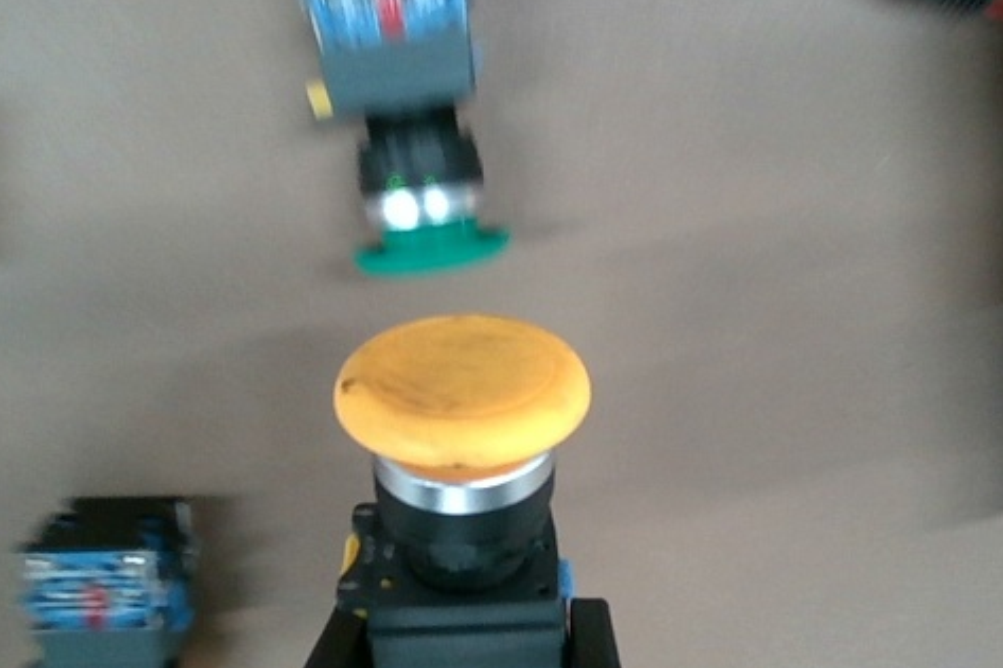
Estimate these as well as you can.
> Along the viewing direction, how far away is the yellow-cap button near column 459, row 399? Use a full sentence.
The distance between the lens and the yellow-cap button near column 459, row 399 is 0.122 meters.
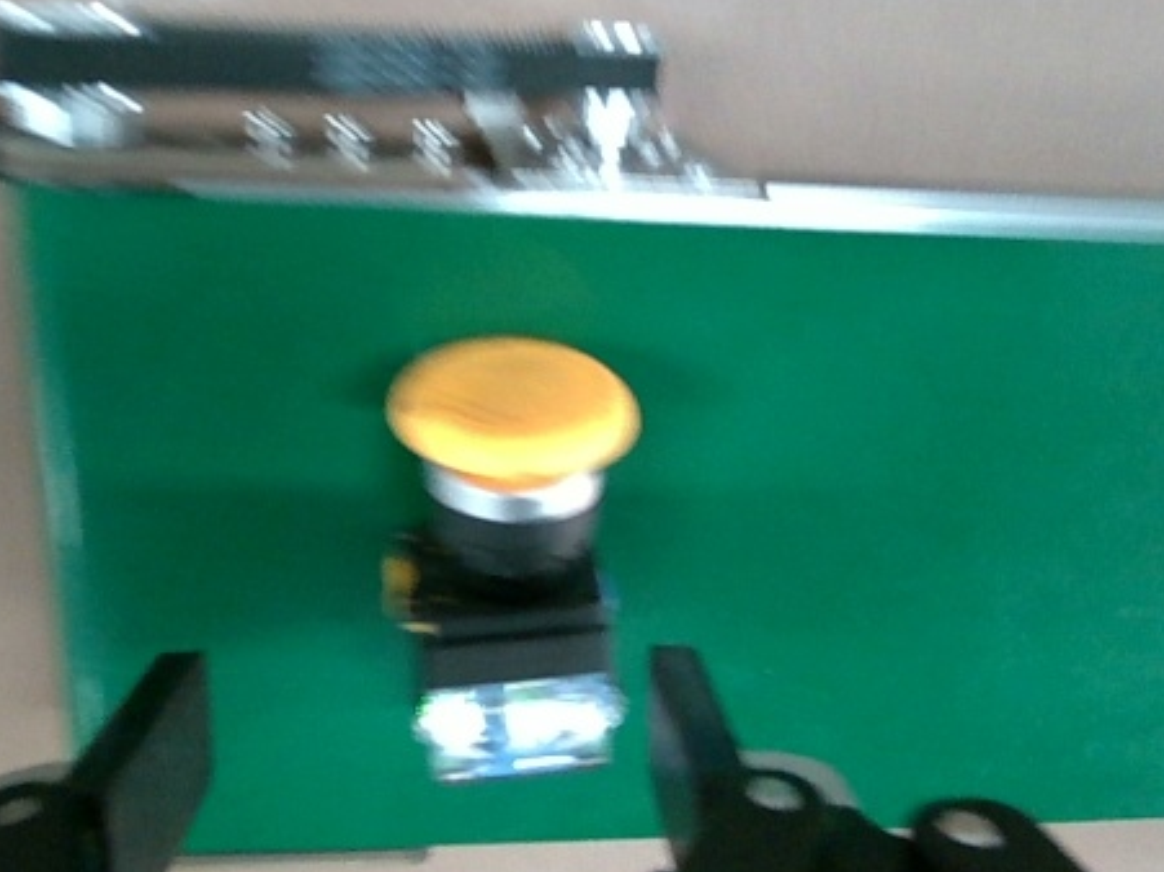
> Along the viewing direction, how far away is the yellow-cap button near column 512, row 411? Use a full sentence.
The distance between the lens and the yellow-cap button near column 512, row 411 is 0.174 meters.
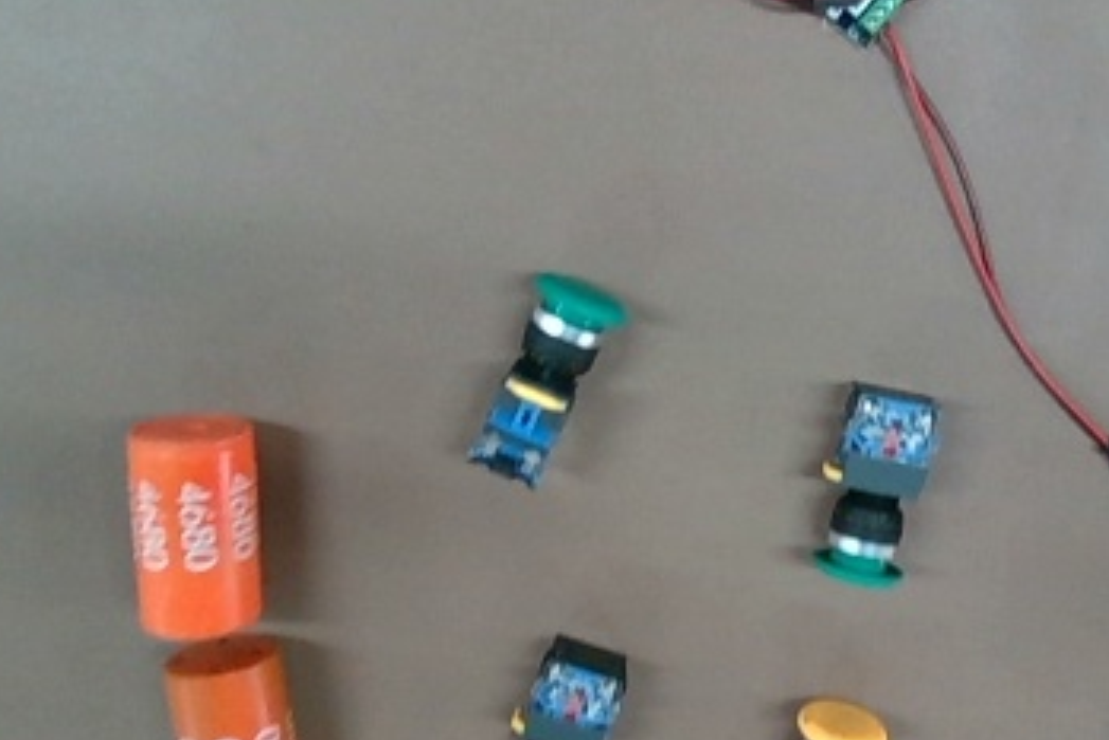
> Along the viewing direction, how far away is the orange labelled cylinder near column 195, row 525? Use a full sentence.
The distance between the lens and the orange labelled cylinder near column 195, row 525 is 0.472 meters.
